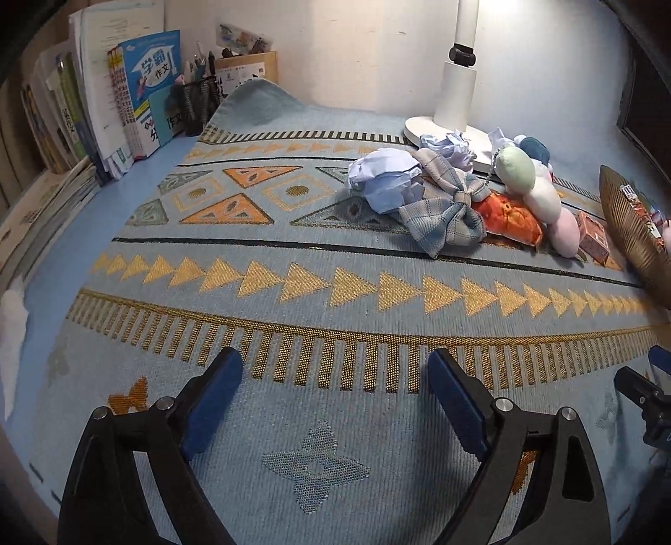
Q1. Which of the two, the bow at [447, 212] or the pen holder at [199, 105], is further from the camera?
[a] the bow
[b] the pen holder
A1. b

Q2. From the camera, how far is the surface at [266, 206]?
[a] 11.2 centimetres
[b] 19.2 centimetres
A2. b

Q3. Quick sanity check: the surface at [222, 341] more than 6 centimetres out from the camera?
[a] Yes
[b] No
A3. a

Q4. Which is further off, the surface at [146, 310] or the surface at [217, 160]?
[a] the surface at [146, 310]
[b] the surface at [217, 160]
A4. b

